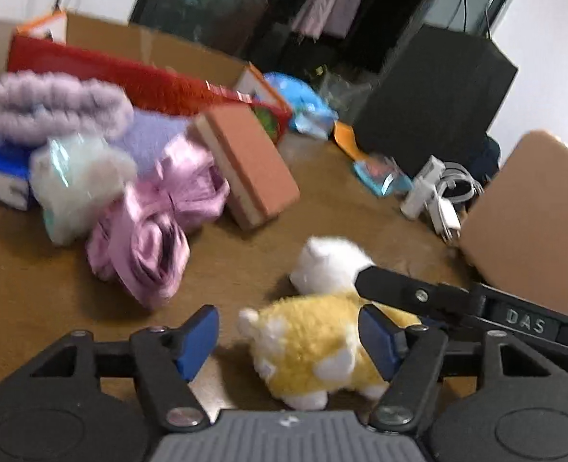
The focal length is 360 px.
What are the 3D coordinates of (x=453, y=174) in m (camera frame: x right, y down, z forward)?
(0.308, -0.103, 0.600)

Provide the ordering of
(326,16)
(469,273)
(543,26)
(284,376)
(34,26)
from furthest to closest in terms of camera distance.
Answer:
1. (326,16)
2. (543,26)
3. (469,273)
4. (34,26)
5. (284,376)

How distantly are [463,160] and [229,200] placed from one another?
51.5cm

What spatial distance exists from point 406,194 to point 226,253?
1.407 feet

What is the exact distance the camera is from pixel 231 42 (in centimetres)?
152.3

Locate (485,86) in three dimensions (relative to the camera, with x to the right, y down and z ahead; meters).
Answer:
(0.357, -0.256, 0.529)

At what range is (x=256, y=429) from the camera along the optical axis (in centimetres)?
5.8

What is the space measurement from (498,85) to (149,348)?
0.691 meters

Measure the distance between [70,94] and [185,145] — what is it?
0.295 feet

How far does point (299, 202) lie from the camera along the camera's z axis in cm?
38.7

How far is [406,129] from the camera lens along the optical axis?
2.153 ft

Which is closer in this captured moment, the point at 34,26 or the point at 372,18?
the point at 34,26

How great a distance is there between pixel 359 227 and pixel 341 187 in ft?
0.318

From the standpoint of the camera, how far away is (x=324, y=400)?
172 mm

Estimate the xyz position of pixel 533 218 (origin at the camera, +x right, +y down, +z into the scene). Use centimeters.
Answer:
(34.1, -1.5, 40.7)

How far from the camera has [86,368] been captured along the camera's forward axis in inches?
2.93

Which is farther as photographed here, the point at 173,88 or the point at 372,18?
the point at 372,18

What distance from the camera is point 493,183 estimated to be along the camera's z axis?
479 millimetres

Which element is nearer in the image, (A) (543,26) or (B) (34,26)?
(B) (34,26)

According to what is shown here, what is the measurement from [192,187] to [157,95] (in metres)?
0.167

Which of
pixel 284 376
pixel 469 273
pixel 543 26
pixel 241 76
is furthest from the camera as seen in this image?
pixel 543 26

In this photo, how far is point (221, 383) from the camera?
6.80 inches

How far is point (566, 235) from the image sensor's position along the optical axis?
35.9 cm
